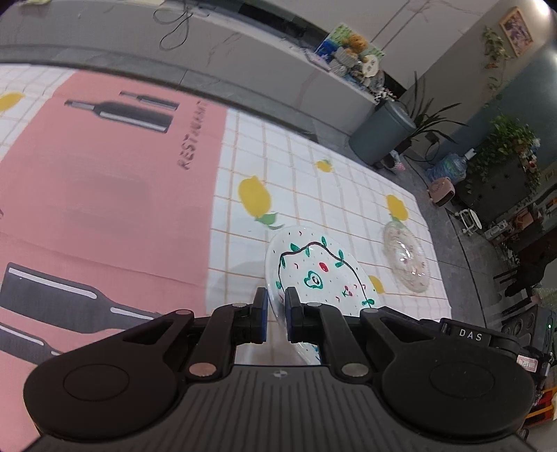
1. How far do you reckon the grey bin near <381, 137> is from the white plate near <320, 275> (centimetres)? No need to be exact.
148 cm.
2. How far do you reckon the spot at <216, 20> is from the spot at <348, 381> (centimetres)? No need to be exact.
148 cm.
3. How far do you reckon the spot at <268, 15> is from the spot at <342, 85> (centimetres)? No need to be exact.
63 cm.
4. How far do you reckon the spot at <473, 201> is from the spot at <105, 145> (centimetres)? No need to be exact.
302 cm.
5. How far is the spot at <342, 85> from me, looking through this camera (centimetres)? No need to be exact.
130 cm.
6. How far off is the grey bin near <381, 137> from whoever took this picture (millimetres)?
1412 mm.
